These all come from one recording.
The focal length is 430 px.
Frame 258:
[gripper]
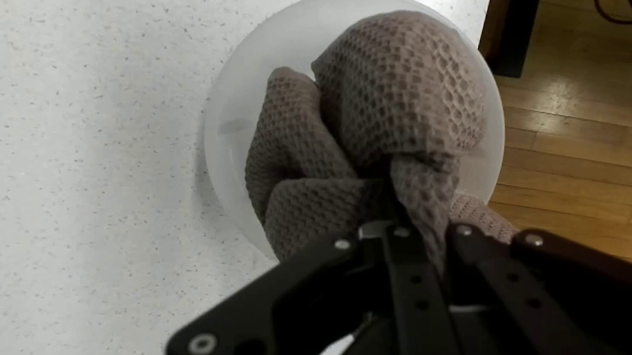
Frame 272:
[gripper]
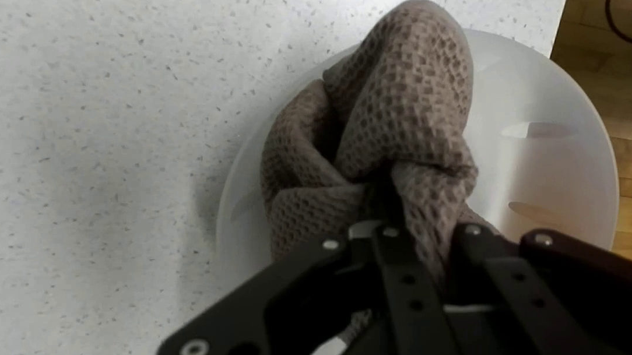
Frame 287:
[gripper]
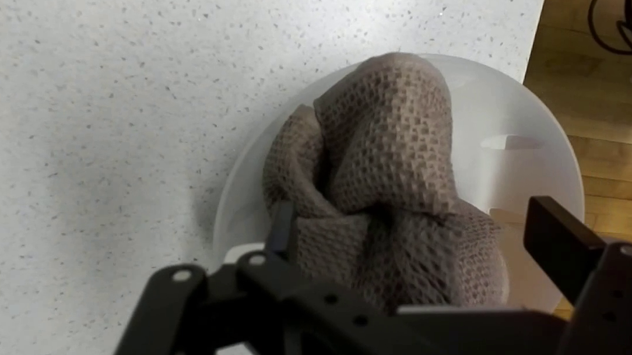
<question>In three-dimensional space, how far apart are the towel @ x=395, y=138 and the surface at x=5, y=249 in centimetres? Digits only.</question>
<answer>27.1</answer>
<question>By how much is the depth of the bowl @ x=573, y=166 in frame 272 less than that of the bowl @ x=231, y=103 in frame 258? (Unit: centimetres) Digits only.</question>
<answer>10.1</answer>
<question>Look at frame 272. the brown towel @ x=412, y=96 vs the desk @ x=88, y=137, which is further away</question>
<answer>desk</answer>
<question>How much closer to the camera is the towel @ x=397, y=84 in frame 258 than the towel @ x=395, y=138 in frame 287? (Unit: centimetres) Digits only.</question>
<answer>3.7</answer>
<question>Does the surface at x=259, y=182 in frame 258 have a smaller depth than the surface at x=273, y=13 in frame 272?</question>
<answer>yes</answer>
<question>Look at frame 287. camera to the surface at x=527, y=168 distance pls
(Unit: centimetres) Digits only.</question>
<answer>26.4</answer>
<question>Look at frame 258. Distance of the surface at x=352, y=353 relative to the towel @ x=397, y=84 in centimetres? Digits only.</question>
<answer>8.4</answer>
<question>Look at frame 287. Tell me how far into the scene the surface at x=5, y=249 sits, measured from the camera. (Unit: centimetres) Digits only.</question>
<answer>29.0</answer>
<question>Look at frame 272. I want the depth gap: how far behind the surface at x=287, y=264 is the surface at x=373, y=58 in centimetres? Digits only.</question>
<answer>3.7</answer>
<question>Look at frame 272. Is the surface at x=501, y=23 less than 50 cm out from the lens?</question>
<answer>yes</answer>
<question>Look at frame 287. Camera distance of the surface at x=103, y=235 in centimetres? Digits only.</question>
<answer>29.4</answer>
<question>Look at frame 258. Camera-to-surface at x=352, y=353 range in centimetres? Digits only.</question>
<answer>8.6</answer>
